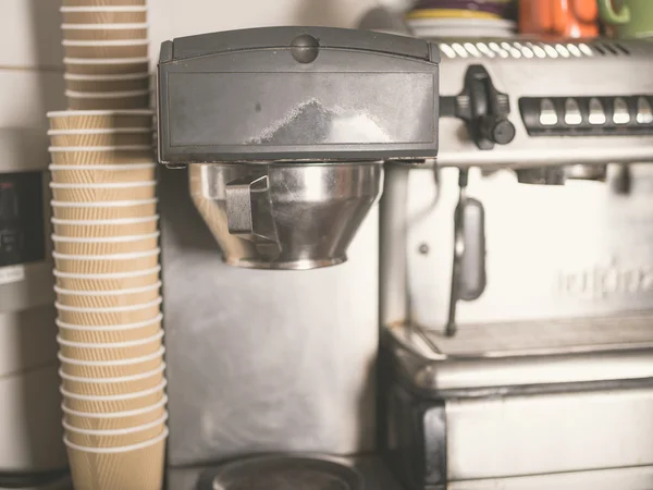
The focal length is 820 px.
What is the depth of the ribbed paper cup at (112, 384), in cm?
91.0
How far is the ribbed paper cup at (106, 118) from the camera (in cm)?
88.4
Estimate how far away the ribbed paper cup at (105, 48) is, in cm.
90.4
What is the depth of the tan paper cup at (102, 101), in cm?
91.9
